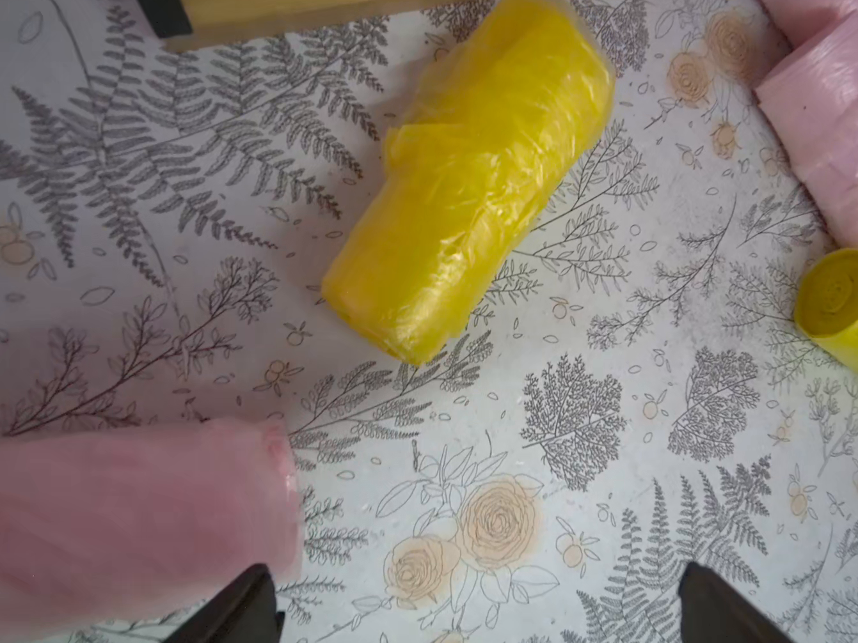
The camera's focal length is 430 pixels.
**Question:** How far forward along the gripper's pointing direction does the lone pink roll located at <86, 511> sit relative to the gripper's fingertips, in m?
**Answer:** Approx. 0.021 m

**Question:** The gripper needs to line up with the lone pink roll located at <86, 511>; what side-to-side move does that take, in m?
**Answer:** 0.108 m left

